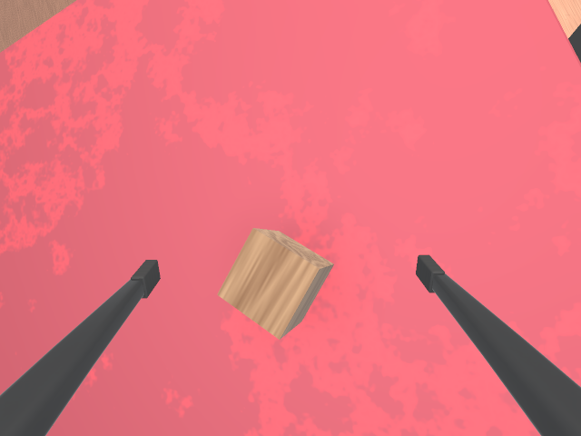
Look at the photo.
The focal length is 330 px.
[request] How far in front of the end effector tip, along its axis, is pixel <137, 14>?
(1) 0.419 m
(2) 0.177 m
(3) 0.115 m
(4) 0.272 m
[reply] 2
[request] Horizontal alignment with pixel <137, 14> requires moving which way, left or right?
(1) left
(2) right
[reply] 1
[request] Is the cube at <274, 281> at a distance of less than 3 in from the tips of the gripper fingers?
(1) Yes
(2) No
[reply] 1
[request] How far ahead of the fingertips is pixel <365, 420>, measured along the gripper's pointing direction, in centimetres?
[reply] 1.7 cm
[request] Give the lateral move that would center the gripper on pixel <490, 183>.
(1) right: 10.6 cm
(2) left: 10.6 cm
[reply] 1
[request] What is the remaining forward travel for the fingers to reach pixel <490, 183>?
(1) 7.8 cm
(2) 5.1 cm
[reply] 2
